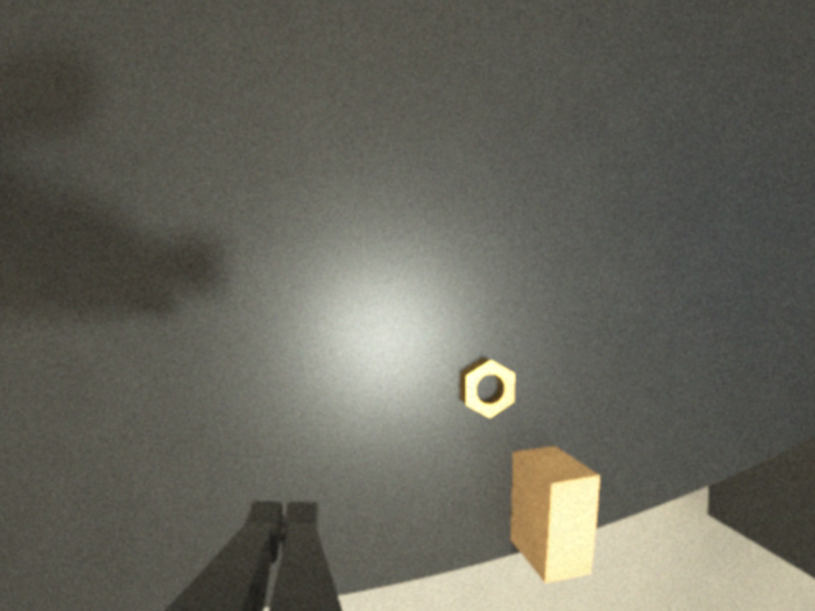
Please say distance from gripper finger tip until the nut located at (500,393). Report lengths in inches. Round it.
13
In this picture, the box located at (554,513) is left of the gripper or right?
right
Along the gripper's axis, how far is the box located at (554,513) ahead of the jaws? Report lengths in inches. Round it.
9
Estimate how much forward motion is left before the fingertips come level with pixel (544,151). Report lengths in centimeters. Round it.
30
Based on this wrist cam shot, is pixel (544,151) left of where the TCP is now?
No.
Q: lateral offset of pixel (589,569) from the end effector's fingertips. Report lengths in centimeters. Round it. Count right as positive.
21
